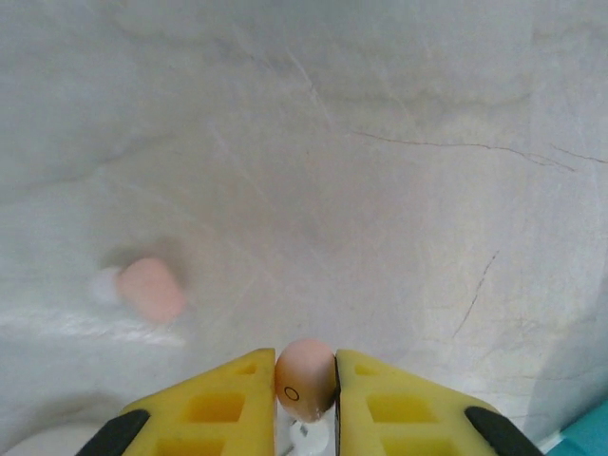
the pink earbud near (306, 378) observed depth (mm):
82
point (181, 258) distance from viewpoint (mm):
125
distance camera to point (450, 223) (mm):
156
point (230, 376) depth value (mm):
75
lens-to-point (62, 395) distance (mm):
125
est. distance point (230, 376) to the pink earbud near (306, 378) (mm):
17
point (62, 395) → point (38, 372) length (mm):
12
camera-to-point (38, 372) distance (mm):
121
